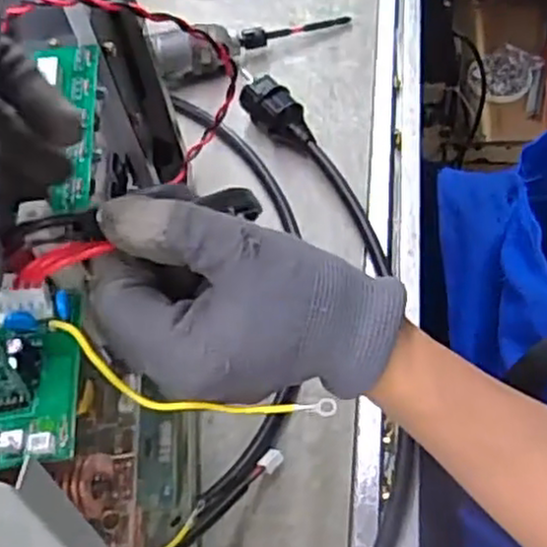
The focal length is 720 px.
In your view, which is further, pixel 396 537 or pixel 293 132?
pixel 293 132

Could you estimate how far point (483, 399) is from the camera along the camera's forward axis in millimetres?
316

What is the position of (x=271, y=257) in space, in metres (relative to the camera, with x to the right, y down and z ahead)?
(0.000, -0.006, 0.285)

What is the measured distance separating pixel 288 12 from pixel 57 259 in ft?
1.624

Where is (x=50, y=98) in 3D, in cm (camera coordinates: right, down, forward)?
(-8.7, -6.9, 29.1)

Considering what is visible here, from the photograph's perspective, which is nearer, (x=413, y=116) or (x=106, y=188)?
(x=106, y=188)

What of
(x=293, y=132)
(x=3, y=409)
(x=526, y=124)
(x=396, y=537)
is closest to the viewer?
(x=3, y=409)

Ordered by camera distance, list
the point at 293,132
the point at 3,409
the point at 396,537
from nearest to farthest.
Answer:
the point at 3,409
the point at 396,537
the point at 293,132

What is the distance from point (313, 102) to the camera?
62.6cm

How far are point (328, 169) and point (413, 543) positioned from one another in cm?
28.3

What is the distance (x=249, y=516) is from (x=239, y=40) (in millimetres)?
411

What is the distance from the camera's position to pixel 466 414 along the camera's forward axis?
30.9 centimetres

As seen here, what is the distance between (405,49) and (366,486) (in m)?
0.398

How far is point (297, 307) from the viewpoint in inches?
11.17

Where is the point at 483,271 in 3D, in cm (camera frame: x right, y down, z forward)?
(17.0, -0.2, 57.2)

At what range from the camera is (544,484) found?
0.318m

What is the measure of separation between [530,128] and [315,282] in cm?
87.5

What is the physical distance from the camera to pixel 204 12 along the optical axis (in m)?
0.720

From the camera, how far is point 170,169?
22.39 inches

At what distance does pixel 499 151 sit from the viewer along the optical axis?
1060mm

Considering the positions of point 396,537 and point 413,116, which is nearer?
point 396,537

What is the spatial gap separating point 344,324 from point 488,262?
0.316m

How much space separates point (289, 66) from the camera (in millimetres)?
657
